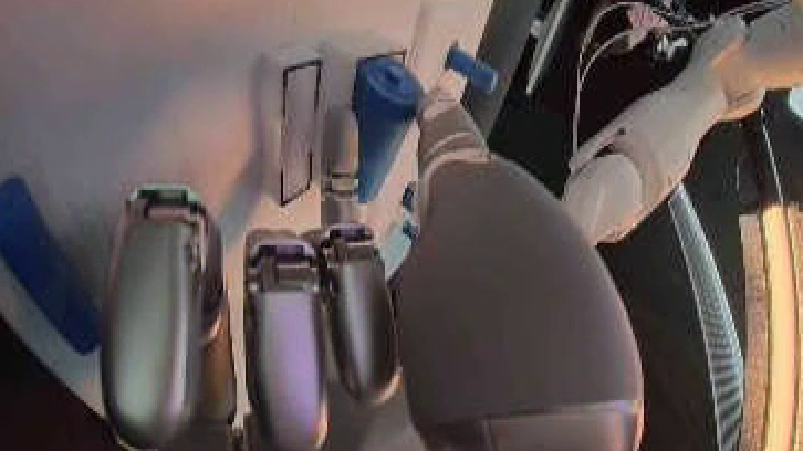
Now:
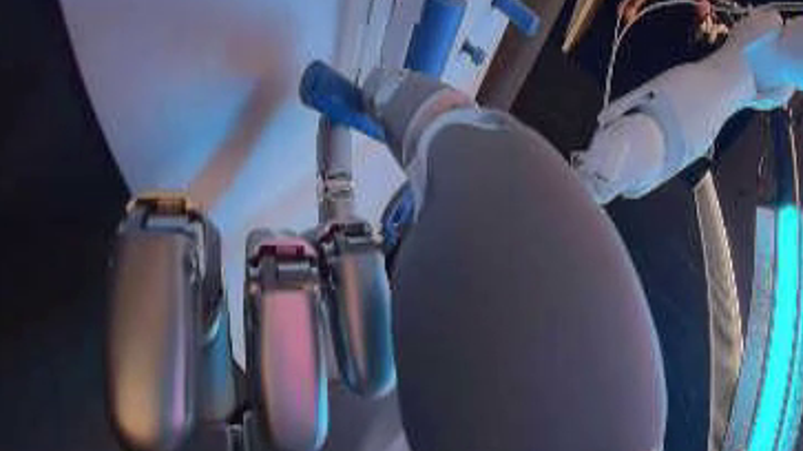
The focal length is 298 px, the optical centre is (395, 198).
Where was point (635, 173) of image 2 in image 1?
[614, 216]
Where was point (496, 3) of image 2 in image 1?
[450, 64]
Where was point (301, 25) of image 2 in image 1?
[203, 130]
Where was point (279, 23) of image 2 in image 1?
[173, 132]
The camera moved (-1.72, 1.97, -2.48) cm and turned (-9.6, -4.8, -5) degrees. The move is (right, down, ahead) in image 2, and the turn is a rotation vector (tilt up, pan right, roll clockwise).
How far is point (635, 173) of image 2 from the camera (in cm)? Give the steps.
Same point in image 1: (614, 216)
Lens distortion: too large to triangulate
Depth by eye ≈ 30.3 cm
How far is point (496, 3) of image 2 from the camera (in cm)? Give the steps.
Same point in image 1: (450, 64)
Lens distortion: too large to triangulate
Depth by eye ≈ 23.5 cm
